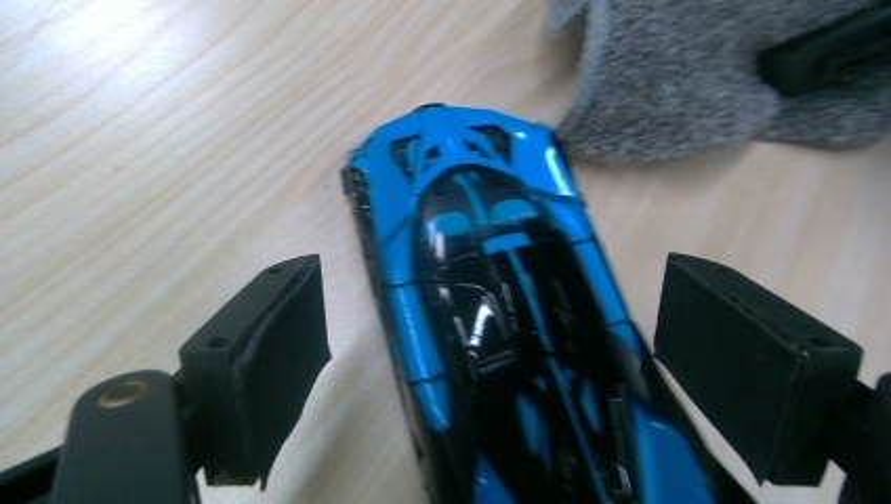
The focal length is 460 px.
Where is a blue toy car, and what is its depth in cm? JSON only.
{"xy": [549, 423], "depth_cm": 10.2}
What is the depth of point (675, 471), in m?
0.100
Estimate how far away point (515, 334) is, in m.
0.109
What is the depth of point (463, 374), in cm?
10.6
